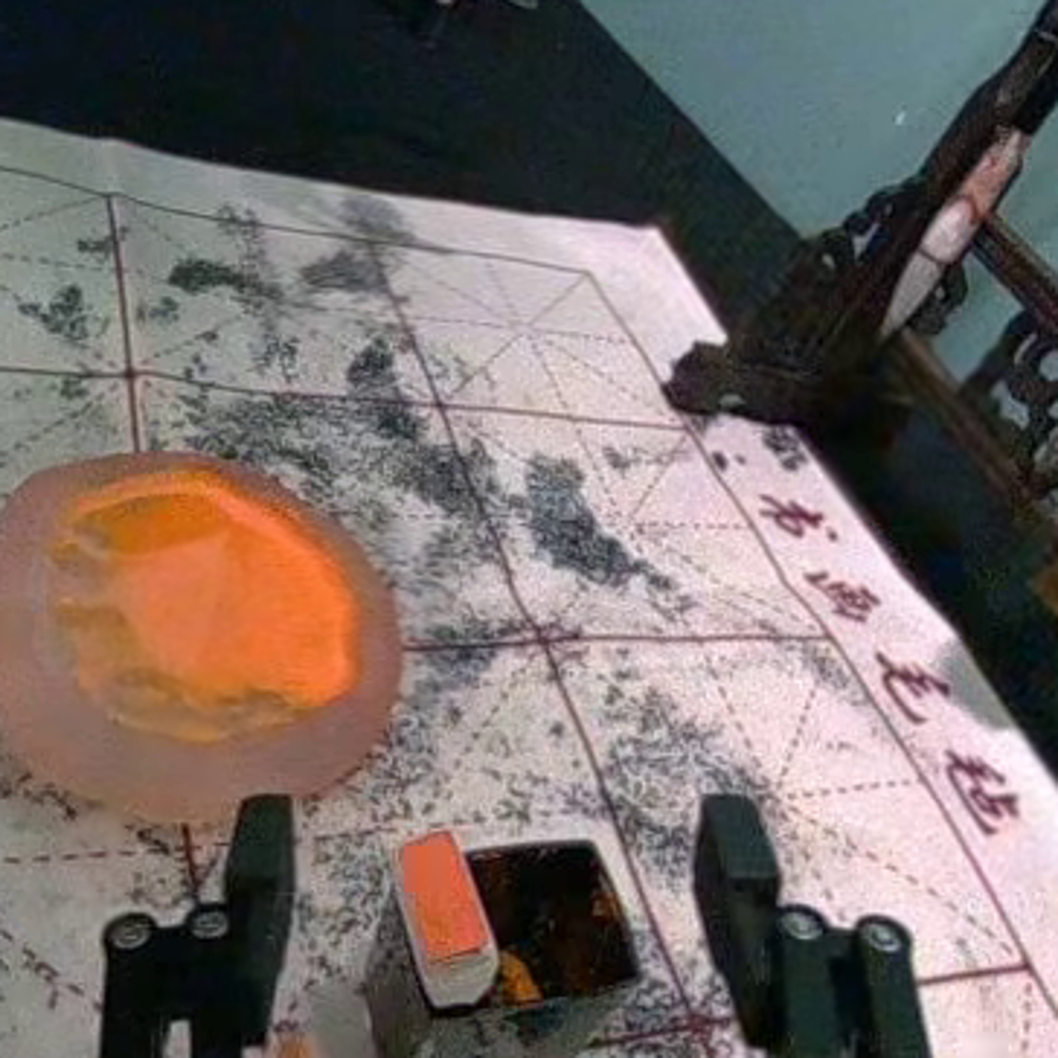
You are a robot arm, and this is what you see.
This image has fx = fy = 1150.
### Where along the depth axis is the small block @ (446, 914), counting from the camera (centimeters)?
17

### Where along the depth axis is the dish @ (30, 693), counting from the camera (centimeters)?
23

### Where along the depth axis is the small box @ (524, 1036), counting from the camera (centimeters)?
19

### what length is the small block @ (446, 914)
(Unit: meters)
0.03

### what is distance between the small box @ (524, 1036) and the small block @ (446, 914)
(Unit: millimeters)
35

